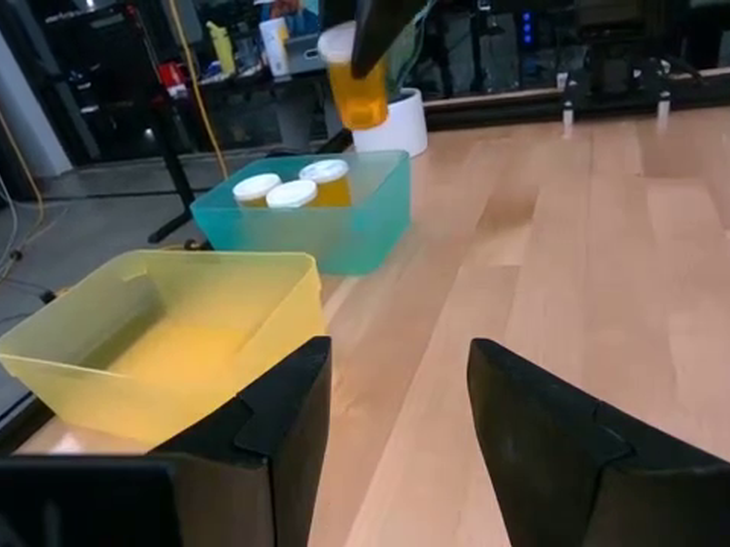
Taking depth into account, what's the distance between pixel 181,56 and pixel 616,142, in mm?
About 2043 mm.
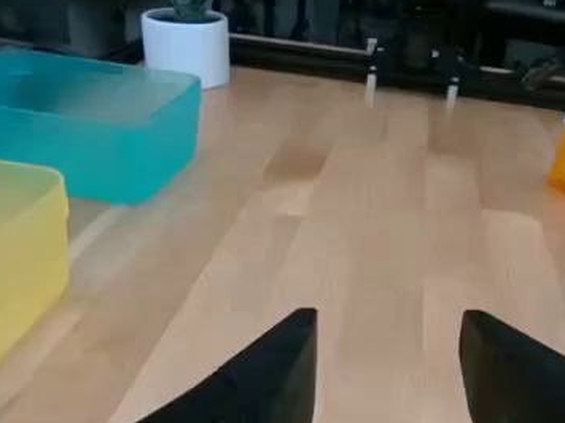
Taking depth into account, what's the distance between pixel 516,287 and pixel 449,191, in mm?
About 131 mm.
